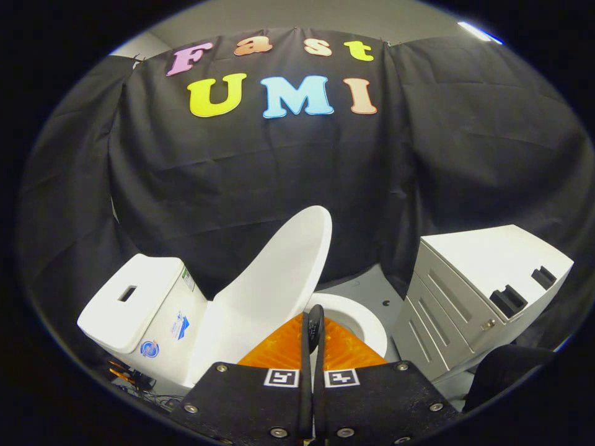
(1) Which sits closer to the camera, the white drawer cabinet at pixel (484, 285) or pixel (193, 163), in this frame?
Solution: The white drawer cabinet at pixel (484, 285)
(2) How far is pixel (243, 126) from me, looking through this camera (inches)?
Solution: 34.3 inches
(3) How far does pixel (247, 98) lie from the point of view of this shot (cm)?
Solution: 83.6 centimetres
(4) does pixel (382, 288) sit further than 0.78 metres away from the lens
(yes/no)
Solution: Yes
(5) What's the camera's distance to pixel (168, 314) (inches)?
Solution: 12.1 inches
